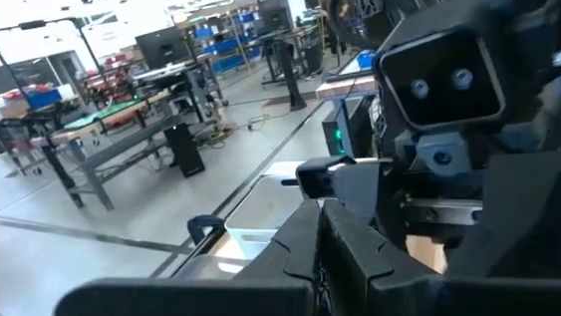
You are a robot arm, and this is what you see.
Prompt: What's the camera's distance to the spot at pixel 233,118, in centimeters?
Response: ~520.8 cm

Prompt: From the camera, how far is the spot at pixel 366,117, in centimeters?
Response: ~212.8 cm

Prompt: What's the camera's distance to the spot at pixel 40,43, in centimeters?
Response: ~435.8 cm

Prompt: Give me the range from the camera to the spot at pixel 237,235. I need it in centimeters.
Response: ~59.7 cm

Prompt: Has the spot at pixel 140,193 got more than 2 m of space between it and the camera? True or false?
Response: True

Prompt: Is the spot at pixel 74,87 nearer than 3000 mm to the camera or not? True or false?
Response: False

